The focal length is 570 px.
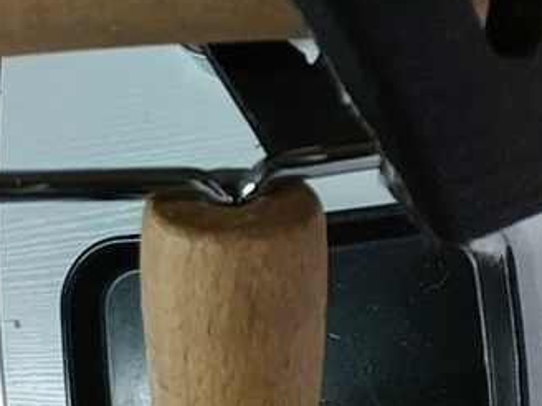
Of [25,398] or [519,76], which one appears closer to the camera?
[519,76]

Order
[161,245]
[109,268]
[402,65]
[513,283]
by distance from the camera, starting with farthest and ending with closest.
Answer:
[109,268] → [513,283] → [161,245] → [402,65]

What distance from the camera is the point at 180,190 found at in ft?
0.238

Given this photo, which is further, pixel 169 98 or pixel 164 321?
pixel 169 98

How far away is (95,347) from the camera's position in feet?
1.020

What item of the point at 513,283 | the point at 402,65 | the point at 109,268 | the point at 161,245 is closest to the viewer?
the point at 402,65

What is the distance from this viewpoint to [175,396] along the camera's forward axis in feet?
0.246

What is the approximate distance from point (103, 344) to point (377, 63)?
302mm

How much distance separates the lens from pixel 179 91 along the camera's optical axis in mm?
339

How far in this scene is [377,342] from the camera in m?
0.294

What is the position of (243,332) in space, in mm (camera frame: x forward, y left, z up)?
(70, 3, -16)

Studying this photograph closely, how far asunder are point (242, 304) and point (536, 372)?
0.267m

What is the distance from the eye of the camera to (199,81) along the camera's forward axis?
0.338m

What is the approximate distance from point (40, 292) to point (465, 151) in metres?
0.324

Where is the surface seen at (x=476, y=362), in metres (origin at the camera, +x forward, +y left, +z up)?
(0.283, -0.110, -0.086)

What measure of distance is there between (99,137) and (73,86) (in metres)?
0.043

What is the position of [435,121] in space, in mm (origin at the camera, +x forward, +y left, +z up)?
(52, -16, 8)

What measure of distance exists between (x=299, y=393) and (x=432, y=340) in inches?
9.14

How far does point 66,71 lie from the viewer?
0.354 metres

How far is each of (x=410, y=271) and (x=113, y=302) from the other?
0.552 ft

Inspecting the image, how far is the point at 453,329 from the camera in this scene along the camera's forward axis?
0.946 feet

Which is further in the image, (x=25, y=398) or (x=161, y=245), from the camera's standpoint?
(x=25, y=398)

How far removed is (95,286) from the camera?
31.5 centimetres
